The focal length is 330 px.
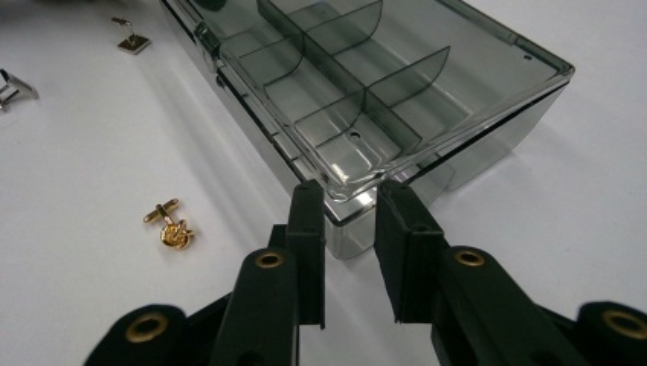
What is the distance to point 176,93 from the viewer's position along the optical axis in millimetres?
201

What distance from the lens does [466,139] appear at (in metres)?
0.118

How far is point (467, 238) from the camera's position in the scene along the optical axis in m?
0.147

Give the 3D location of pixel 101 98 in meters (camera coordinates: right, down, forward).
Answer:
(-0.135, -0.052, 0.201)

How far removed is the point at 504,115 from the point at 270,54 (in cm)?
12.6

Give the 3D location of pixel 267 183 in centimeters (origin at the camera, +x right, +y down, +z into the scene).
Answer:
(-2.7, 0.1, 16.5)

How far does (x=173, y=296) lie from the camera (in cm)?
13.6

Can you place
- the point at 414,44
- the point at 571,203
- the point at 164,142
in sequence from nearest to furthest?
1. the point at 571,203
2. the point at 164,142
3. the point at 414,44

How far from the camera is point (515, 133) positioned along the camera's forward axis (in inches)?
5.67

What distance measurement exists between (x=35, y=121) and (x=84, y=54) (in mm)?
62

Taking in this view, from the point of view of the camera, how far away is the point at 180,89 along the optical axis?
8.02 inches

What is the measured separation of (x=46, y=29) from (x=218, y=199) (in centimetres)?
20.8

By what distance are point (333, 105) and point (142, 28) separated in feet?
0.575

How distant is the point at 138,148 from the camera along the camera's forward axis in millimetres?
179

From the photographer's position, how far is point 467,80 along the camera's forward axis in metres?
0.180

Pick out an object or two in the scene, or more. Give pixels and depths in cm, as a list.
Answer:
- box (359, 99): 16.3 cm
- gold cufflink (168, 227): 14.9 cm
- silver cufflink (131, 37): 23.3 cm
- white table (93, 153): 17.8 cm

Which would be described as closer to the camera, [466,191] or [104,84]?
[466,191]
